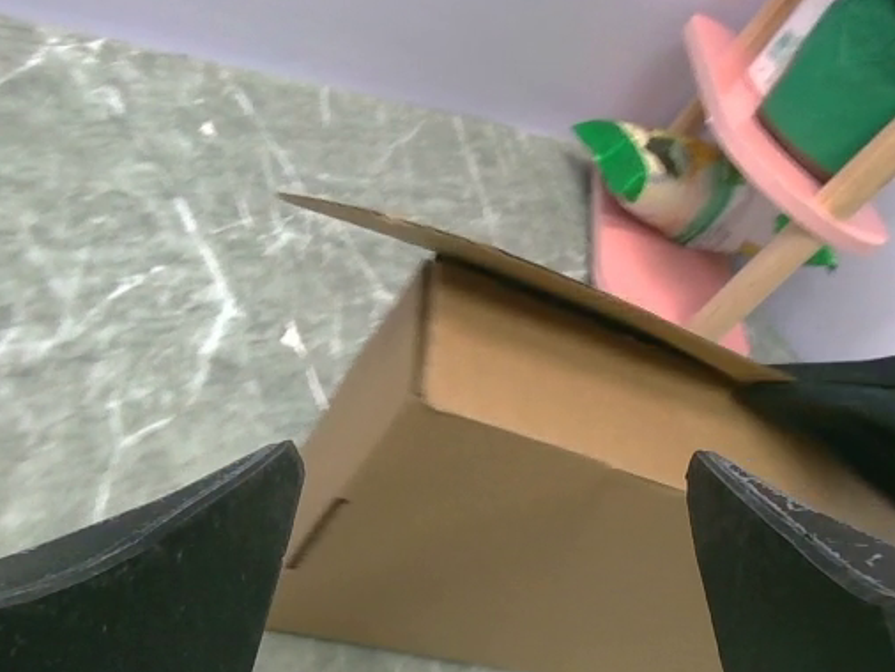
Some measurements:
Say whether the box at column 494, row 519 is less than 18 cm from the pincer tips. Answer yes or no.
yes

